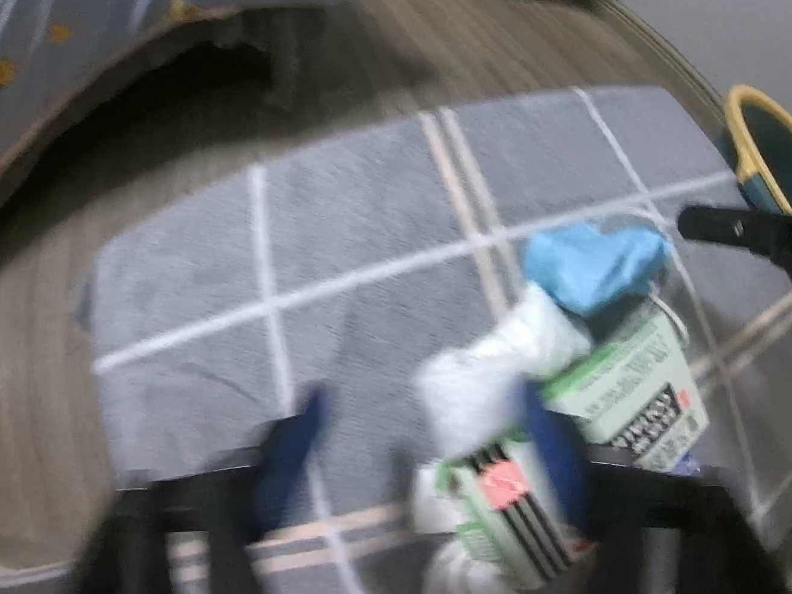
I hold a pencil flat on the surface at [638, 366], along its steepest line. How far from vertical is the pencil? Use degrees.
83
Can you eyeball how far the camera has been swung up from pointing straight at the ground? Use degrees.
19
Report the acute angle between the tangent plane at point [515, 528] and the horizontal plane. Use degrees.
4
